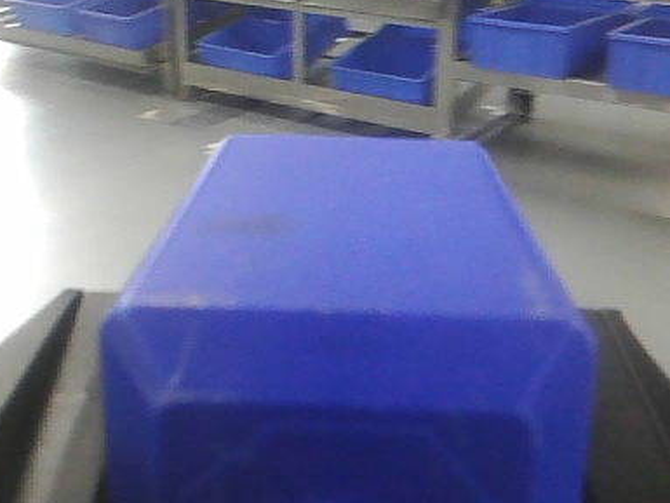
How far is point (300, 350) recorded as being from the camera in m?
0.081

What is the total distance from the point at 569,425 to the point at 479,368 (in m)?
0.010

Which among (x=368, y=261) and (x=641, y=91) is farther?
(x=641, y=91)

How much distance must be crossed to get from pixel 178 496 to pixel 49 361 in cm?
2.9

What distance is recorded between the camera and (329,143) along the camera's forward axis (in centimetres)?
15.1

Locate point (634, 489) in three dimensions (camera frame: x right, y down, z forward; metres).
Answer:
(0.028, 0.023, 0.086)

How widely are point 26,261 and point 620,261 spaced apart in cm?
150.4

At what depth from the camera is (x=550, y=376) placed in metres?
0.080

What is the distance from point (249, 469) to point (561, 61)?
7.779 feet

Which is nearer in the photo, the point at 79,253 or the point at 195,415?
the point at 195,415

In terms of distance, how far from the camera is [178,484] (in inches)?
3.16

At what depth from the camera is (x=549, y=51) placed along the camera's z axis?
230.8cm

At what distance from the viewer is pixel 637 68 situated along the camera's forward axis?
221.4 centimetres

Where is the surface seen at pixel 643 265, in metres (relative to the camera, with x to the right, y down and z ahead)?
(0.798, 0.033, 2.281)

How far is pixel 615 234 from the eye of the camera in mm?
2382

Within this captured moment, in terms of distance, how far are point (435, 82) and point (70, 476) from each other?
254.6 cm

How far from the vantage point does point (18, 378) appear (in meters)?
0.095

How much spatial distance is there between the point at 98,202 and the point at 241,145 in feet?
7.643

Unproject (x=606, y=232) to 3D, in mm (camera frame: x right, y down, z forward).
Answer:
(743, -55, 2393)

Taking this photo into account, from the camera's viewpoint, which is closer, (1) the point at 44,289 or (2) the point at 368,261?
(2) the point at 368,261

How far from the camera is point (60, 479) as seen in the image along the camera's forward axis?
87 millimetres
